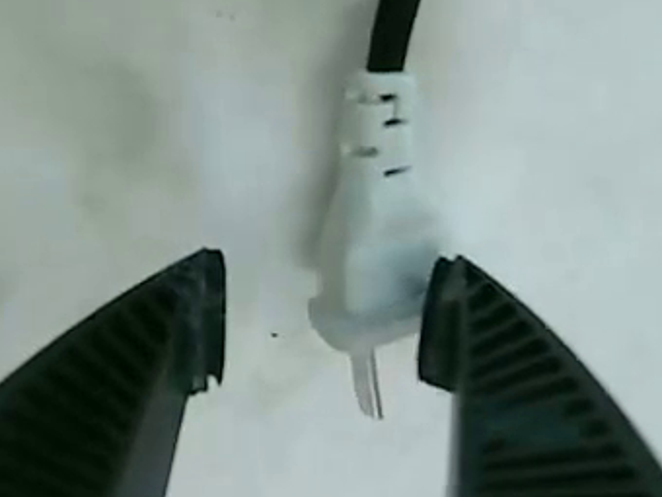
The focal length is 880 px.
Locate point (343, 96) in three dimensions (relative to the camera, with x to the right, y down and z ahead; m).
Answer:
(0.002, -0.021, 0.118)

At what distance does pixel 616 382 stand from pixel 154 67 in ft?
0.29

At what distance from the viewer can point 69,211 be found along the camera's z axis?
0.418ft

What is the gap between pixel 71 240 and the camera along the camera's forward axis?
0.427 feet

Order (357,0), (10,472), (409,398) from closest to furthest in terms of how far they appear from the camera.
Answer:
(10,472)
(357,0)
(409,398)

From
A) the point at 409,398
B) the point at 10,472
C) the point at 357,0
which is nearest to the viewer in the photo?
the point at 10,472

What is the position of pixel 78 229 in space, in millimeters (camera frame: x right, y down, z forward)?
(-37, -3, 129)

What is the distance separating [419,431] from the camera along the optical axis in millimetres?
152

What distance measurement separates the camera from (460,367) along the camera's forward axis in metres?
0.11

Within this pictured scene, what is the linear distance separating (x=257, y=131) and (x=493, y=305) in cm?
3.9

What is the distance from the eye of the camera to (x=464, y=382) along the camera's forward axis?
0.10 metres

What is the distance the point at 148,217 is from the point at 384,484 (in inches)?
2.58

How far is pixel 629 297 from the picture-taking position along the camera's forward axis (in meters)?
0.14

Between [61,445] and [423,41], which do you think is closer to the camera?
[61,445]

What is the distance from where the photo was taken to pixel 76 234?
130 millimetres

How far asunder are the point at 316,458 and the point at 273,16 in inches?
3.12

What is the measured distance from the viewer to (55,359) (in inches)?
4.12

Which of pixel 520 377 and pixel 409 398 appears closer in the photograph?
pixel 520 377

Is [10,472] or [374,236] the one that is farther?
[374,236]

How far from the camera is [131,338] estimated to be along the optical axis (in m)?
0.11

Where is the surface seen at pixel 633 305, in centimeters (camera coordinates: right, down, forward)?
(4.6, 0.8, 13.7)

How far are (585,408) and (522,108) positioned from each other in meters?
0.04

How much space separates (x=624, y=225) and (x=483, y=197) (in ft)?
0.07
